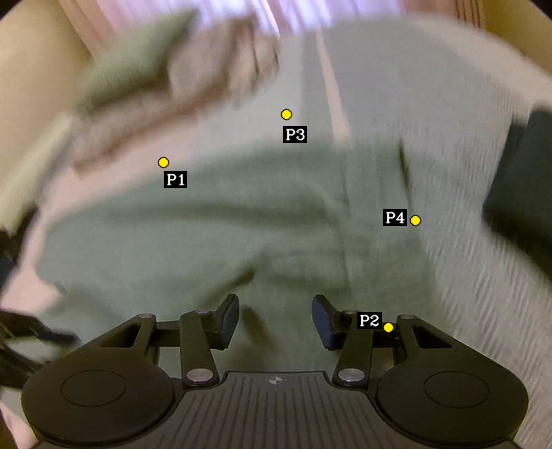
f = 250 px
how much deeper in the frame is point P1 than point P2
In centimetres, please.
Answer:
35.4
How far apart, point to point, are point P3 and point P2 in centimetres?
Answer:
36.7
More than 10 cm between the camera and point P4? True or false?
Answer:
true
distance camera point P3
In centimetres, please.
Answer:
37.0
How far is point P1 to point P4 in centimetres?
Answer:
42.6
